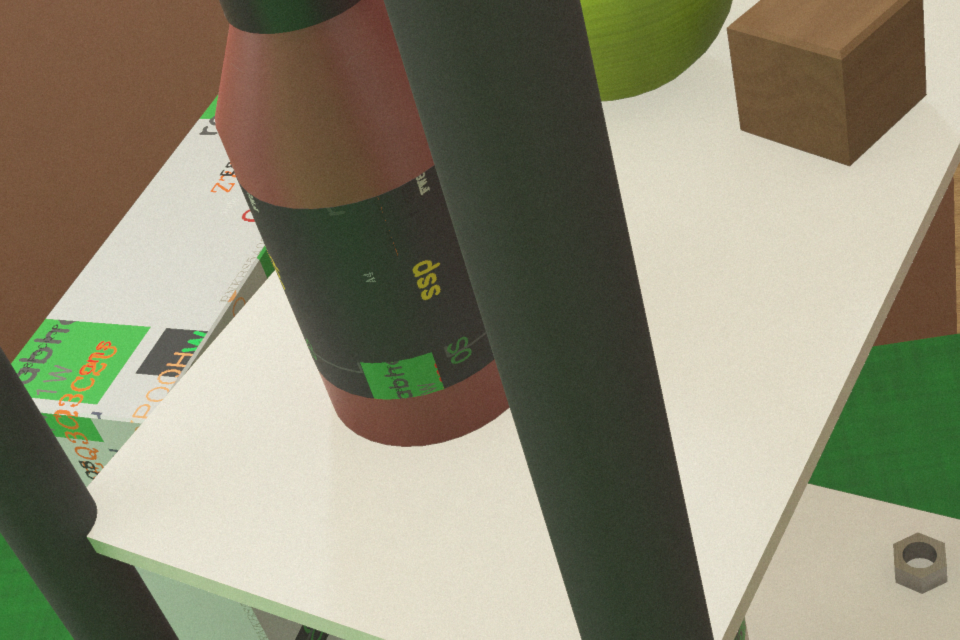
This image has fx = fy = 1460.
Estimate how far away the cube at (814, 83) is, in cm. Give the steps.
Actual size ≈ 4.7 cm
Opposite edges: (734, 83), (925, 83)
Apparent size = 925 - 734 = 191 px
Depth = focal length × actual size / apparent size = 1460 × 4.7 / 191 = 35.9 cm
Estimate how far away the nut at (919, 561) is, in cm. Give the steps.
Actual size ≈ 2.4 cm
Opposite edges: (918, 532), (922, 593)
Apparent size = √((922 - 918)² + (593 - 532)²) = 61 px
Depth = focal length × actual size / apparent size = 1460 × 2.4 / 61 = 57.4 cm
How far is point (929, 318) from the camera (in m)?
1.12
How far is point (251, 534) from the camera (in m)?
0.31
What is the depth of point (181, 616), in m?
0.49
